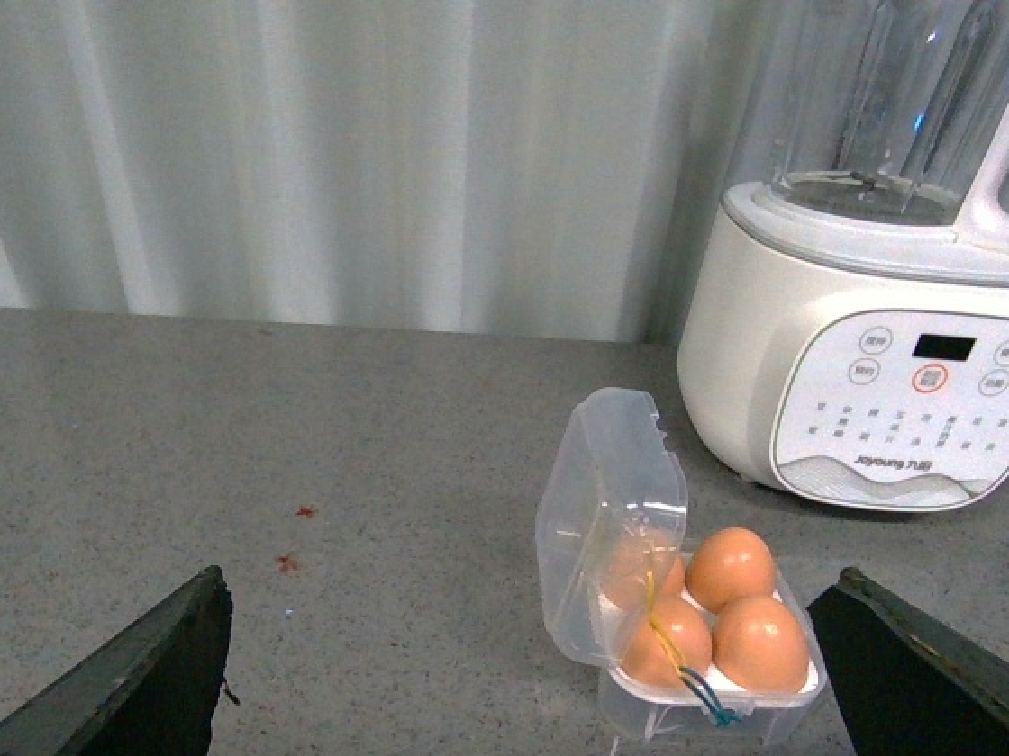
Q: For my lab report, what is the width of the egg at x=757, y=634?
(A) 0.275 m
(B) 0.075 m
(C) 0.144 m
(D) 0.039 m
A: D
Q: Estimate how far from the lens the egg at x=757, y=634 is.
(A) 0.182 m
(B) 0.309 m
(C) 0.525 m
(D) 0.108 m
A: B
